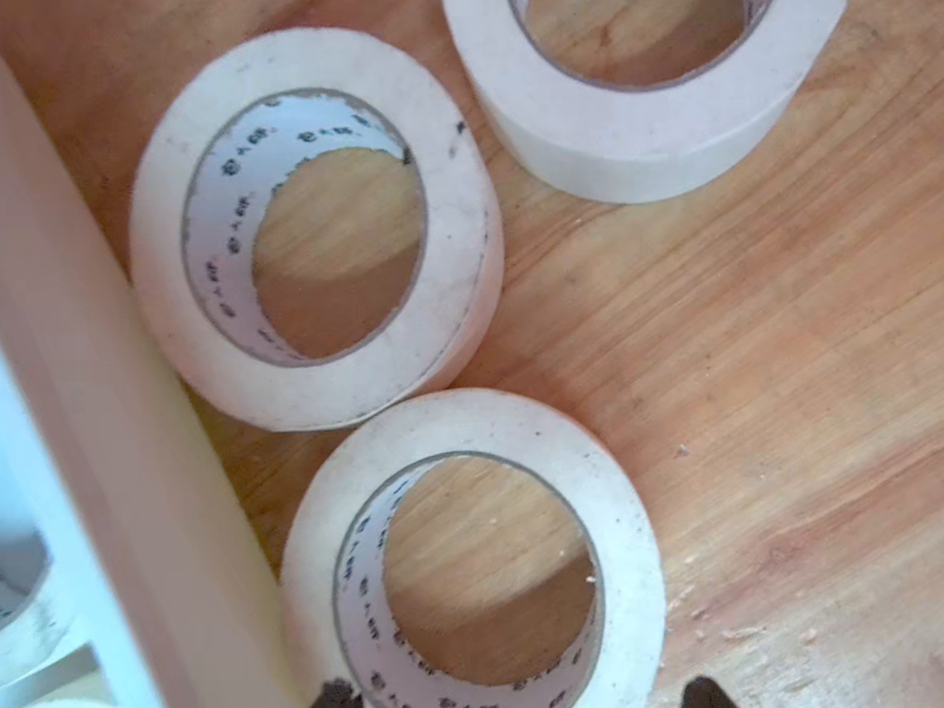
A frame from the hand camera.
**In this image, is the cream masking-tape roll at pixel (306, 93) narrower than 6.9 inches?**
Yes

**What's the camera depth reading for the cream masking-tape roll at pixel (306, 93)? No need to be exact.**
Approximately 7 inches

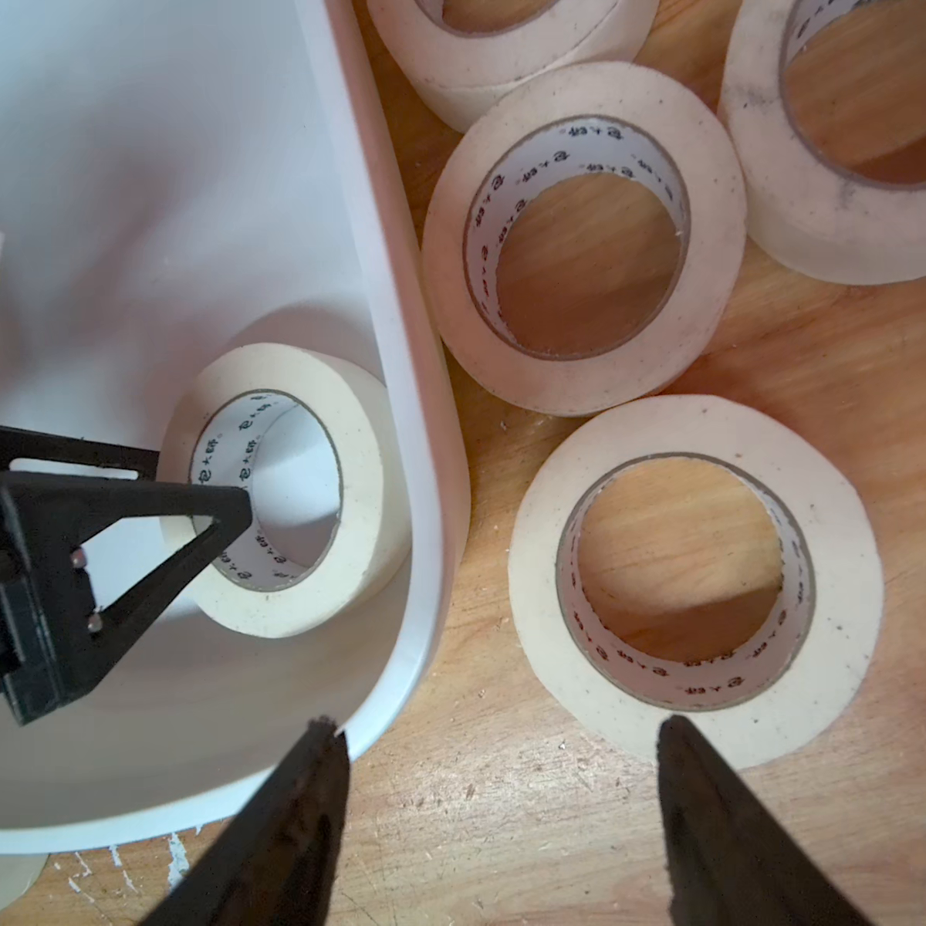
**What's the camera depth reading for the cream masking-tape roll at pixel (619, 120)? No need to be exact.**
Approximately 7 inches

